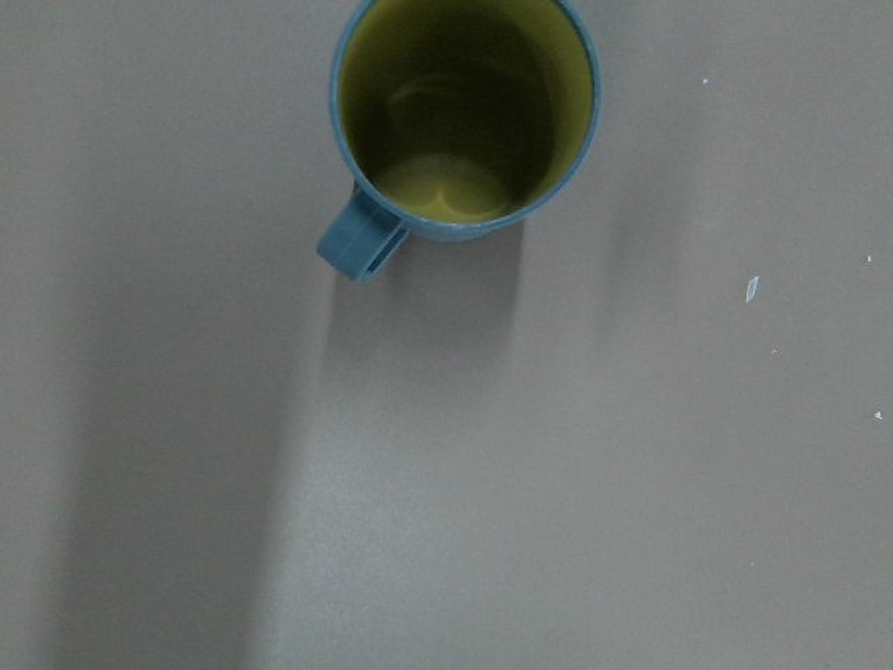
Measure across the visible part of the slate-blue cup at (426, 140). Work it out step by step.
Physical span ≈ 7.9 cm
Edges: (335, 140), (592, 140)
Apparent span = 592 - 335 = 257 px
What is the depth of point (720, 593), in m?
0.321
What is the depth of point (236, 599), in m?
0.301
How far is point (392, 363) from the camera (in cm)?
29.9
